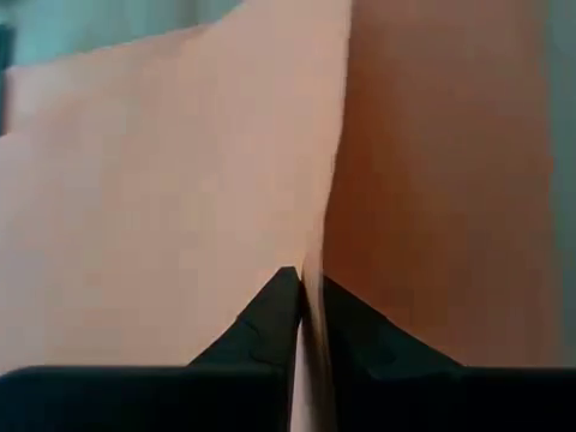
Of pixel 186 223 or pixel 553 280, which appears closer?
pixel 553 280

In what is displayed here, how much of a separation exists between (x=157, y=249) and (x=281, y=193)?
0.06m

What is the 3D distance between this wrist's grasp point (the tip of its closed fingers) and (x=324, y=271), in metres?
0.04

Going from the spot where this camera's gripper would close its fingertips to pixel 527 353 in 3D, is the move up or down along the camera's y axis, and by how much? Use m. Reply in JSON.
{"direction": "down", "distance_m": 0.025}

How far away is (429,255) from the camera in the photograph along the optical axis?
0.14m

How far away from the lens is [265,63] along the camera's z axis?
0.16m

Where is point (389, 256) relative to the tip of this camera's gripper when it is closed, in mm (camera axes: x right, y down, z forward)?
(35, -6, 35)

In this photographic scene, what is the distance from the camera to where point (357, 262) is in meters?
0.15

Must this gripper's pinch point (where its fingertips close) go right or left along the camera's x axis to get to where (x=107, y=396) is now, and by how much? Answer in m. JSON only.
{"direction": "left", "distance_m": 0.018}

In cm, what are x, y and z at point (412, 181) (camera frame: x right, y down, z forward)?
(4.4, -1.2, 14.4)

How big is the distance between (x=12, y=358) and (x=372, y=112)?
8.39 inches

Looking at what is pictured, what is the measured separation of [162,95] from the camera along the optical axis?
17.2 centimetres

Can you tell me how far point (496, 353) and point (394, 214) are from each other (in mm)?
57

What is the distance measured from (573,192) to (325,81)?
0.09m

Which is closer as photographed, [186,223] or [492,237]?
[492,237]

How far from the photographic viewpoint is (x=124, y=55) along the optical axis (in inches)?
7.02

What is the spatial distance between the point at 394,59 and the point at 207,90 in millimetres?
77

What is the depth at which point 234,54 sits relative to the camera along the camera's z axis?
0.16m

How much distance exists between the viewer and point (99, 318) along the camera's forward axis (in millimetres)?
178

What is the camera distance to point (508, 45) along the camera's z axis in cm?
13.9

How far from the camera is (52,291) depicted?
0.19 metres

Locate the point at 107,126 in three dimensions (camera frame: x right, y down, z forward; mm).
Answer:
(-86, -43, 179)

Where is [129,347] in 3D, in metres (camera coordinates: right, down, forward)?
(-0.073, 0.061, 0.173)

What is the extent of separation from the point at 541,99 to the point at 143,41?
16.2 centimetres
